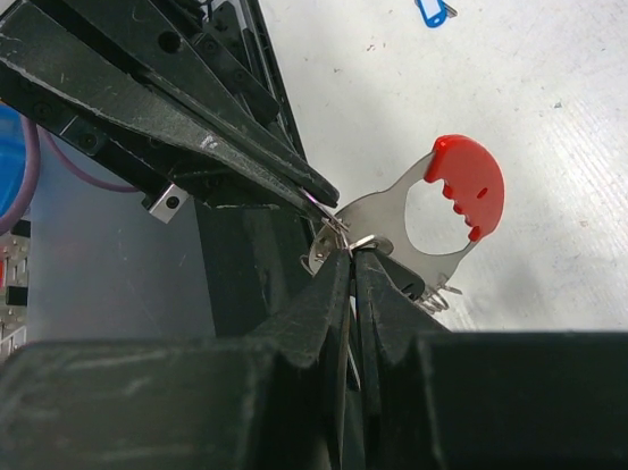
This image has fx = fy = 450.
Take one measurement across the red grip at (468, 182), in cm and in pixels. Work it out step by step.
Physical size ≈ 2.8 cm
Opposite edges: (447, 198), (495, 162)
Size in pixels = √((495 - 447)² + (198 - 162)²) = 60 px
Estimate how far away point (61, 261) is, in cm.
65.2
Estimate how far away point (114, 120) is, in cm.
15.3
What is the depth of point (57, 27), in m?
0.146
